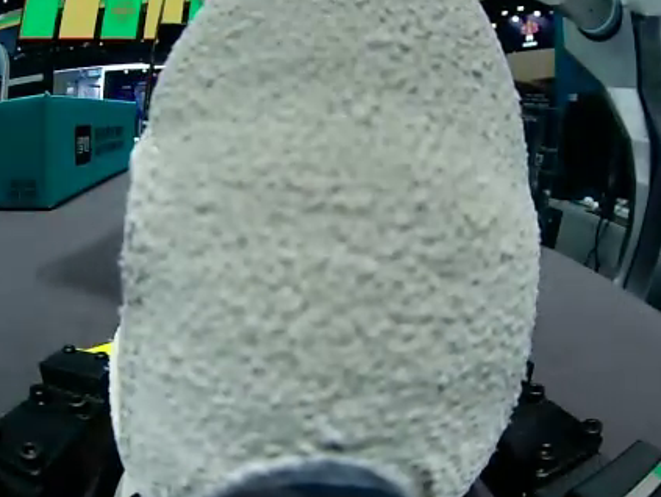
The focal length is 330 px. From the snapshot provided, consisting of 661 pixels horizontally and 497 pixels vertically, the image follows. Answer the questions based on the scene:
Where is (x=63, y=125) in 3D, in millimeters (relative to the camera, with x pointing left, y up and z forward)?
(329, 145, 289)

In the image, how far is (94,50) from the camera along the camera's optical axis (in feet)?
11.05

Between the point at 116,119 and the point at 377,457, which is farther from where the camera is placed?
the point at 116,119

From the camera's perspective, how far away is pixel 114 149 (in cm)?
48.0

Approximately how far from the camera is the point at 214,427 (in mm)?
40

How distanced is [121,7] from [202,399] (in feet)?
18.83

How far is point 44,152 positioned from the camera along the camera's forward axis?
0.26 metres

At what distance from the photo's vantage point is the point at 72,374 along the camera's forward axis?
5.5cm

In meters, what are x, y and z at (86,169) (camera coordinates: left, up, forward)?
(0.354, 0.108, 0.377)

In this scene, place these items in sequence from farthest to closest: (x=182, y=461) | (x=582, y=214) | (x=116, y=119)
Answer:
(x=582, y=214) → (x=116, y=119) → (x=182, y=461)

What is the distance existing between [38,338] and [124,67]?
5.22 m

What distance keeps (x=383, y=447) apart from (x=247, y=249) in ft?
0.11

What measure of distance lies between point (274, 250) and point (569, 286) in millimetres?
319

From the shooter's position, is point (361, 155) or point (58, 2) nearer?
point (361, 155)

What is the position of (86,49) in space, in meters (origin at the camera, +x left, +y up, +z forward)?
(3.648, 2.948, 3.292)

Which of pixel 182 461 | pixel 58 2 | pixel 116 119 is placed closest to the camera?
pixel 182 461

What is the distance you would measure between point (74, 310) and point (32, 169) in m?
0.26

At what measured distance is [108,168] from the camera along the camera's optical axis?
1.514ft

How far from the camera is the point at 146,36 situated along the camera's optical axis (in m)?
3.64

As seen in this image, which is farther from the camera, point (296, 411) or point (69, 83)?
point (69, 83)

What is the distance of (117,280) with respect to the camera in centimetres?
18.8

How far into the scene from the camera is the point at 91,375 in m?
0.06

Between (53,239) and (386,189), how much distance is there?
0.31 m
